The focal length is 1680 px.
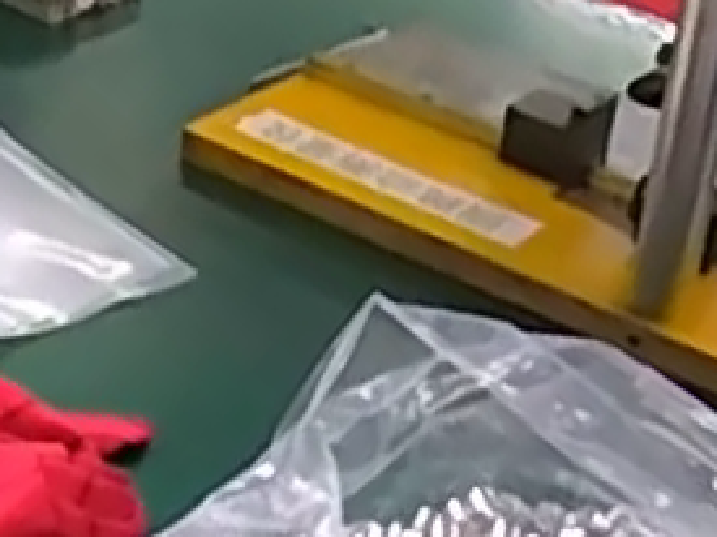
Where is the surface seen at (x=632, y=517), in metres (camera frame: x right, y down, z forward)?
(0.097, 0.088, 0.609)

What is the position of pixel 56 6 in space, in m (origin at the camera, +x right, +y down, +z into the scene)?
(-0.203, -0.176, 1.113)

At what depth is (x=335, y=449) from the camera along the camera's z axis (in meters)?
0.573

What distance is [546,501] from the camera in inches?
24.61

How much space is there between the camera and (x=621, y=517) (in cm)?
61.3

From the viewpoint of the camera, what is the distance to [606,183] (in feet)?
3.168

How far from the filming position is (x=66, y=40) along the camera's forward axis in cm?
111.9

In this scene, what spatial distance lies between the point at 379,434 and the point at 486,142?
0.449 m

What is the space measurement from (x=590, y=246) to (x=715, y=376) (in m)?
0.144

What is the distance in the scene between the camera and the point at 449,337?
53.8 centimetres

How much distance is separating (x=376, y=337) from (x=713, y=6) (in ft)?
0.978

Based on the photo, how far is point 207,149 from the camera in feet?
3.156

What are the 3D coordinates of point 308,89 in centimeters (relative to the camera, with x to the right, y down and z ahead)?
(-3.0, -10.9, 102.7)

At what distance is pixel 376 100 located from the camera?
1015 millimetres

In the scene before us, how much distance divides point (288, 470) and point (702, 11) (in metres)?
0.322

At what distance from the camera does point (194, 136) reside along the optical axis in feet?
3.161
